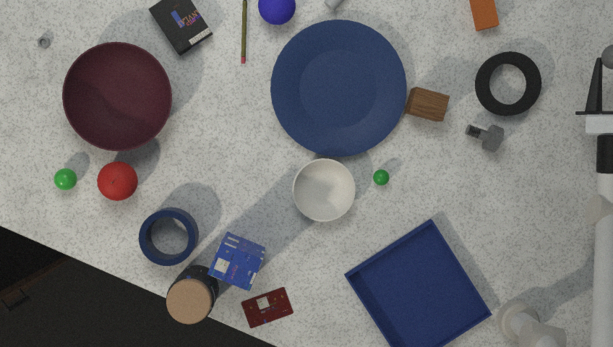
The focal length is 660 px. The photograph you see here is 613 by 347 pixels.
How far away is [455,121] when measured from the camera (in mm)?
1227

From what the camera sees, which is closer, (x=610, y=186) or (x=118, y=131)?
(x=610, y=186)

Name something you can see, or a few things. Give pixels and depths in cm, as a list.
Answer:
- pen (243,31): 119.7 cm
- bolt (487,136): 119.7 cm
- box (237,261): 110.5 cm

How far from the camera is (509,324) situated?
3.991ft

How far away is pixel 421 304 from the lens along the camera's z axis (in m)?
1.242

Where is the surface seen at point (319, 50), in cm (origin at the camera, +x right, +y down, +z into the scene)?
(2.4, -22.4, 120.6)

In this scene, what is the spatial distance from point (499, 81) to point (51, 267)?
129.5 centimetres

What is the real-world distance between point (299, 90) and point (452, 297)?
0.479 metres

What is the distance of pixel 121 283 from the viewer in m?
2.019

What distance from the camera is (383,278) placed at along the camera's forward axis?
4.058ft

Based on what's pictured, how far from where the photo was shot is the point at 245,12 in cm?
119.6

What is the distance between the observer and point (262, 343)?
2.043 meters

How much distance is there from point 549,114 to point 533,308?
1.177 feet

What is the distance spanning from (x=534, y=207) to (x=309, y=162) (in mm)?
433

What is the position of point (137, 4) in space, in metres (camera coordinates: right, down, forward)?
(-0.304, -0.304, 1.197)

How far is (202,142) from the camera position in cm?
121.5

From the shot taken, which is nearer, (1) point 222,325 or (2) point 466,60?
(2) point 466,60

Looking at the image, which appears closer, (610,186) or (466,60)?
(610,186)
